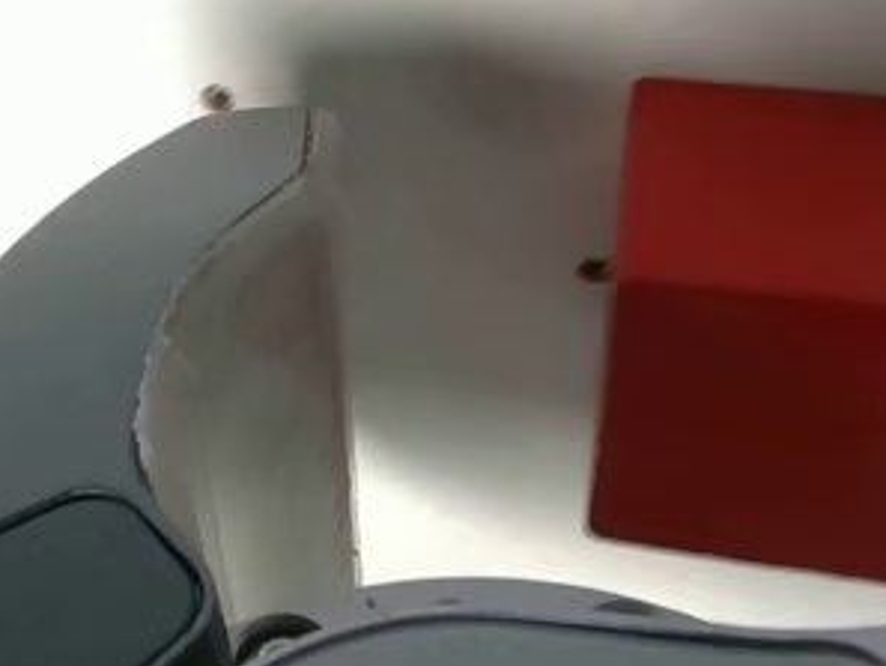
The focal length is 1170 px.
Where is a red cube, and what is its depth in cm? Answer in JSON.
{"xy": [830, 330], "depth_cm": 11.1}
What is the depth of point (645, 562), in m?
0.198
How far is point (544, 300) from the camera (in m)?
0.168
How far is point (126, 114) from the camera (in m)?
0.167
